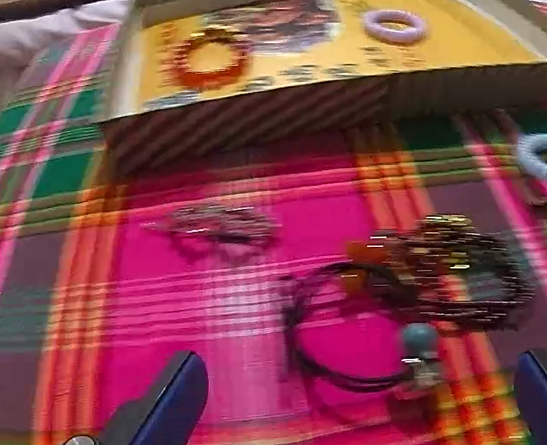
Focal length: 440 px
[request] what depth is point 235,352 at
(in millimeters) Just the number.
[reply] 154
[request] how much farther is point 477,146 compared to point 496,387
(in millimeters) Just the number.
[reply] 89
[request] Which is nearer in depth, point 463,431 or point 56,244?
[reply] point 463,431
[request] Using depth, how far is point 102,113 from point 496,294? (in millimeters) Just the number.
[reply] 205
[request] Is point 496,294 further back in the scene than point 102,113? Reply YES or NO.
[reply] NO
